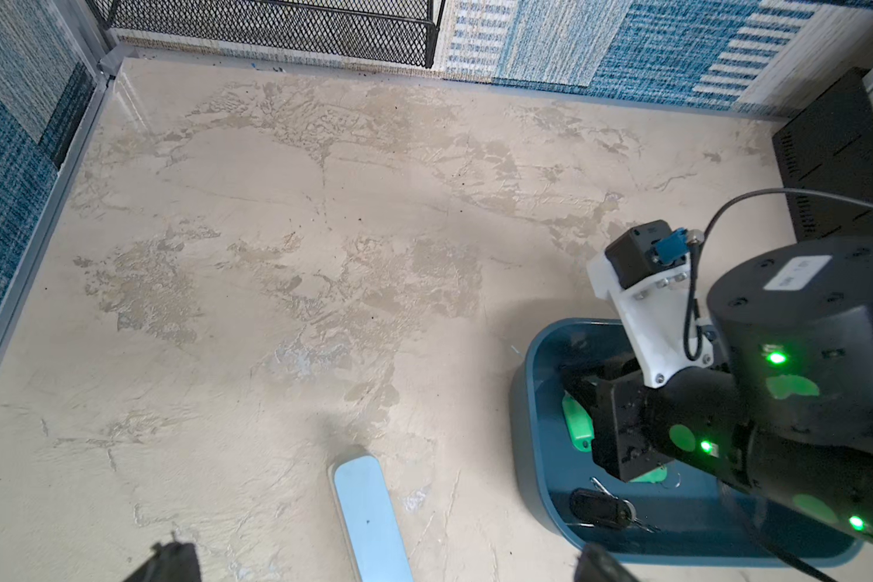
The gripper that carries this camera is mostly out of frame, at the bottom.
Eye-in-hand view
gripper approach distance the black-tagged key ... 17 centimeters.
hand lateral shift for the black-tagged key ... Right: 18 centimeters.
TCP correction for the long pale blue case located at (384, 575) ... Left: 0 centimeters and down: 15 centimeters.
remaining stroke from the jaw tips to the long pale blue case ... 9 centimeters.
